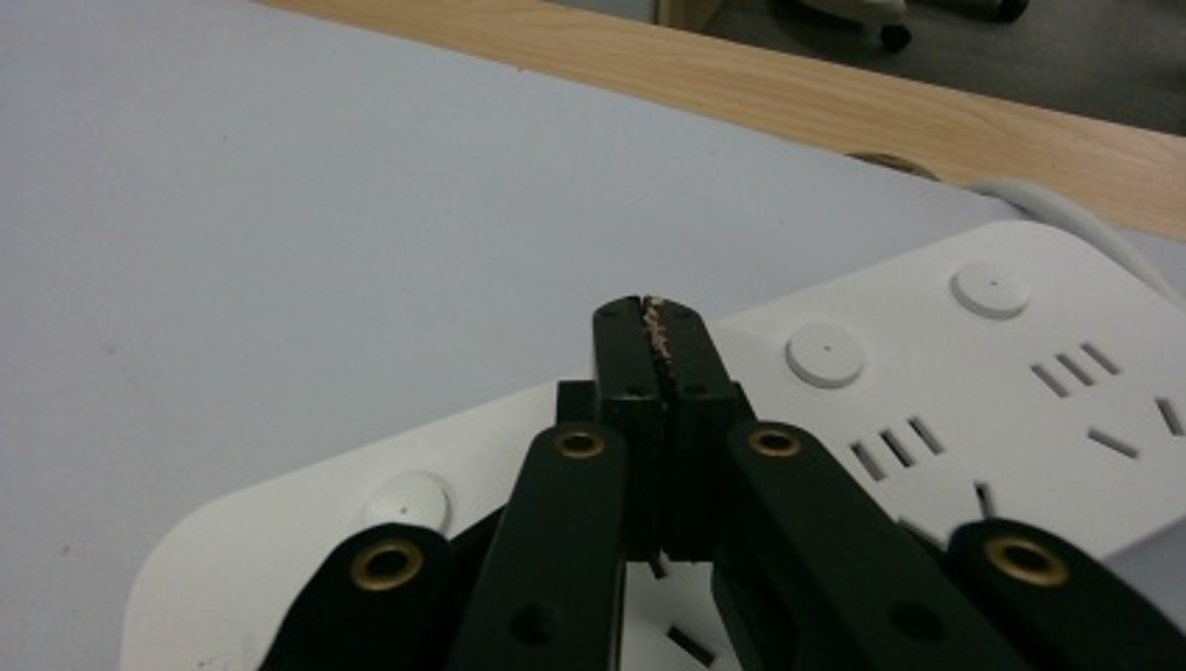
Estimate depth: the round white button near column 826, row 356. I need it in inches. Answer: 4.6 inches, roughly.
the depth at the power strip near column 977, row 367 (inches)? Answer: Depth: 4.6 inches.
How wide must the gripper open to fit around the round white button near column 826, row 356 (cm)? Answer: Maybe 1.4 centimeters.
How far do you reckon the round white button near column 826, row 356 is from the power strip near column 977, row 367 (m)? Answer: It's about 0.029 meters.
